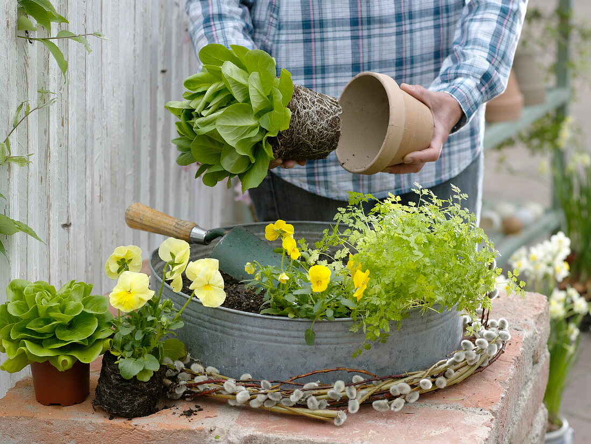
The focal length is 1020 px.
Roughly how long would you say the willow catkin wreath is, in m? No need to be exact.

It's about 0.4 meters long.

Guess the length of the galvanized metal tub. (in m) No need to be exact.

0.4 meters or so.

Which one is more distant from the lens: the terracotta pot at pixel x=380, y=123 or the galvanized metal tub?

The farther one is the terracotta pot.

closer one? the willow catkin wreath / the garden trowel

The willow catkin wreath is closer.

